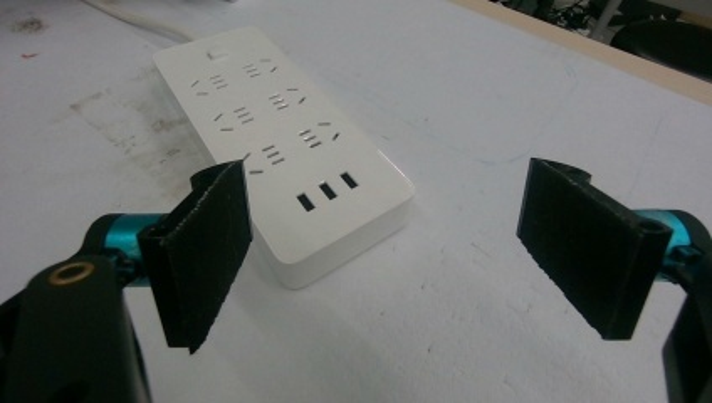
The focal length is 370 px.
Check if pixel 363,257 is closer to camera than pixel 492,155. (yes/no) yes
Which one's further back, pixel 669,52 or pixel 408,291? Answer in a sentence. Comparing pixel 408,291 and pixel 669,52, the more distant object is pixel 669,52.
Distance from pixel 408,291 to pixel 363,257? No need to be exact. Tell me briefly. The distance of pixel 363,257 from pixel 408,291 is about 0.03m.
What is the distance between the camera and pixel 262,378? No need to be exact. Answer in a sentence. The distance from the camera to pixel 262,378 comes out to 0.17m.
